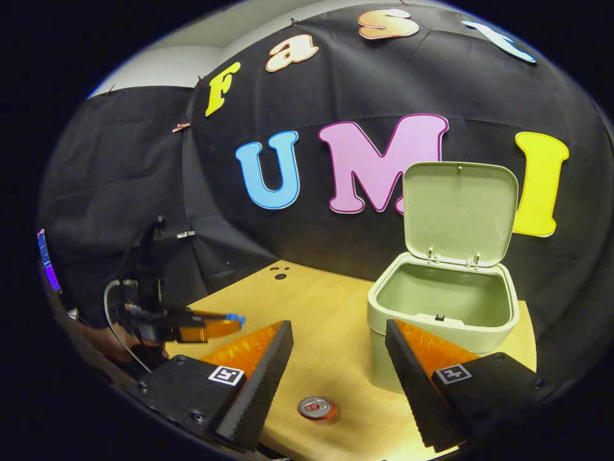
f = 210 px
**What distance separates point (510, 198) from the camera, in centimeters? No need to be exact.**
approximately 18 centimeters

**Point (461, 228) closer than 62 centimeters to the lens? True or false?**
true

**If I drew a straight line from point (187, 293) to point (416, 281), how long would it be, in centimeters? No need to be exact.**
approximately 100 centimeters

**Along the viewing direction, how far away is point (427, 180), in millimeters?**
approximately 271 millimeters

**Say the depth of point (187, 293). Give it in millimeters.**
approximately 871 millimeters

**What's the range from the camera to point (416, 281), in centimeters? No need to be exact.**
approximately 36 centimeters

